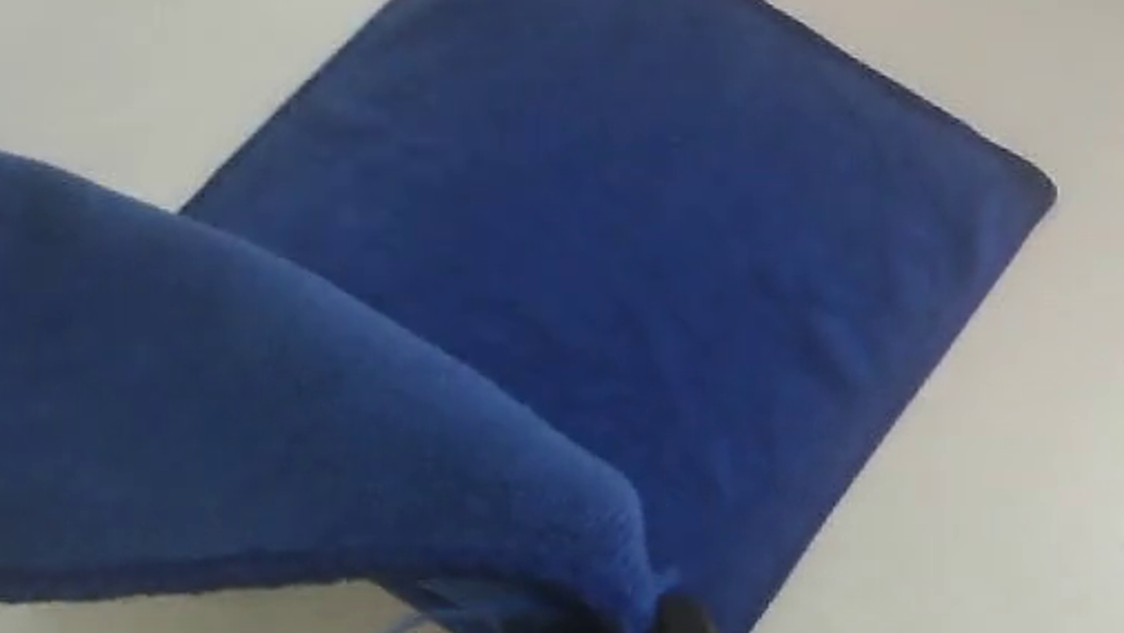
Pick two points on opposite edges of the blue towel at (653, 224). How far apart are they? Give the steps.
True size ≈ 29.1 cm
Edge pixels: (382, 9), (895, 416)
Size in pixels = sqrt((895 - 382)^2 + (416 - 9)^2) = 655 px
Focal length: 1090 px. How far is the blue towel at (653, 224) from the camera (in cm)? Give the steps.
Depth = focal length * true size / size in pixels = 1090 * 29.1 / 655 = 48.4 cm
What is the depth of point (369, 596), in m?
0.425
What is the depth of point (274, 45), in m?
0.494
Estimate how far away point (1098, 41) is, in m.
0.515
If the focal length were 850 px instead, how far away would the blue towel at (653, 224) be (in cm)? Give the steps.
Depth = focal length * true size / size in pixels = 850 * 29.1 / 655 = 37.8 cm
